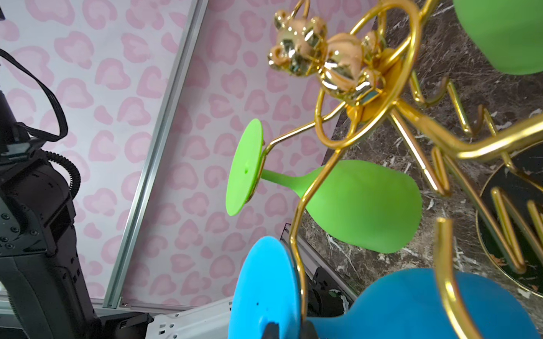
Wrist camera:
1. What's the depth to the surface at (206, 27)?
61.6 cm
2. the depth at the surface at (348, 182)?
21.4 cm
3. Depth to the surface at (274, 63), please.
11.0 cm
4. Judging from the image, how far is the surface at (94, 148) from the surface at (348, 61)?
63.2 cm
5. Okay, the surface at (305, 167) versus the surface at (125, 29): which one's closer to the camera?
the surface at (125, 29)
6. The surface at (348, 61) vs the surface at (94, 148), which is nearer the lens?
the surface at (348, 61)
